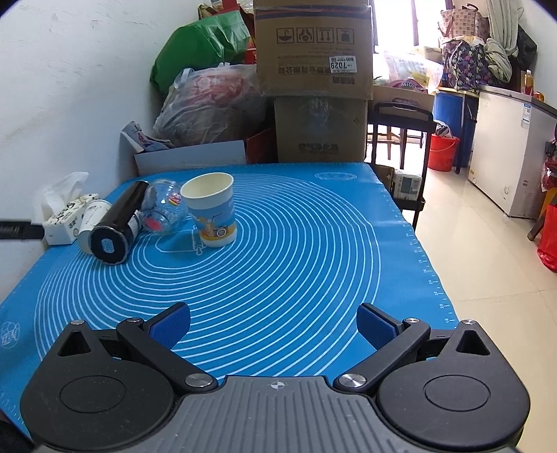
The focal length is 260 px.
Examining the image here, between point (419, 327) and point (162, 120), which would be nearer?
point (419, 327)

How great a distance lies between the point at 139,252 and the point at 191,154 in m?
0.387

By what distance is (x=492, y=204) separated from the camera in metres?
1.388

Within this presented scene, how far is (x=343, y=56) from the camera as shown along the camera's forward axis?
445 mm

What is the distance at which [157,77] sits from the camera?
2.320 feet

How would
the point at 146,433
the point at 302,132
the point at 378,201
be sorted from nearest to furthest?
1. the point at 146,433
2. the point at 378,201
3. the point at 302,132

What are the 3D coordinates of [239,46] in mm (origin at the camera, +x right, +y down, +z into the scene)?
(-152, -753, 775)

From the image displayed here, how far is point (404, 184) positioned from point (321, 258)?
54.4cm

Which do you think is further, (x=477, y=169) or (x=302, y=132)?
(x=477, y=169)

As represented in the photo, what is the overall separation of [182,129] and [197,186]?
17.34 inches

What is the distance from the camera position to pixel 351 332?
0.739 feet

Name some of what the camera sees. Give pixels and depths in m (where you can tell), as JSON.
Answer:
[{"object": "clear glass jar", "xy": [164, 208]}, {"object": "black flask", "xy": [117, 224], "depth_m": 0.317}]

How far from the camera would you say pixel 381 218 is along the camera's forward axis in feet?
1.280

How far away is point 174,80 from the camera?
0.657 meters

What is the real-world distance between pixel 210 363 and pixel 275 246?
183 mm

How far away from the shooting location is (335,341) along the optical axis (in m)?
0.220

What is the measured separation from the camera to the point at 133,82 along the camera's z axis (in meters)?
0.631

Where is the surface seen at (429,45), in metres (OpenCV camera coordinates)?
(1.513, -1.998, 1.692)
